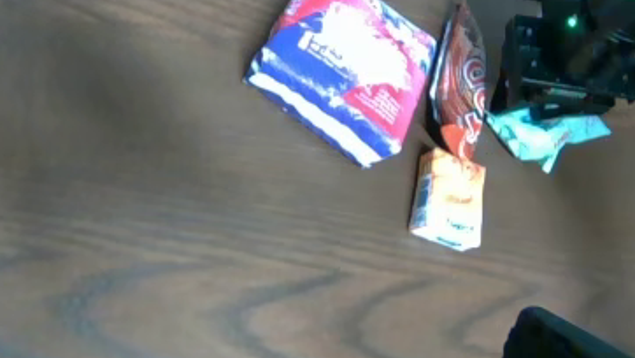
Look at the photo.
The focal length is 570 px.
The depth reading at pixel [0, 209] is 13.8 in.
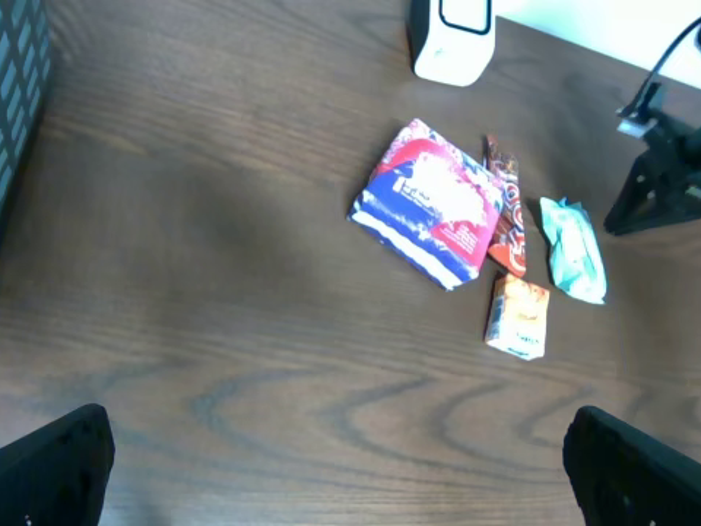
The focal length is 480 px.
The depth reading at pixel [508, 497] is 17.4 in.
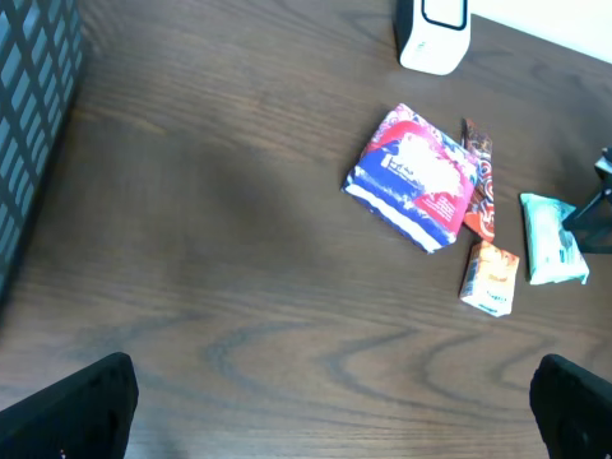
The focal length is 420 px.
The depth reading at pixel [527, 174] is 22.8 in.
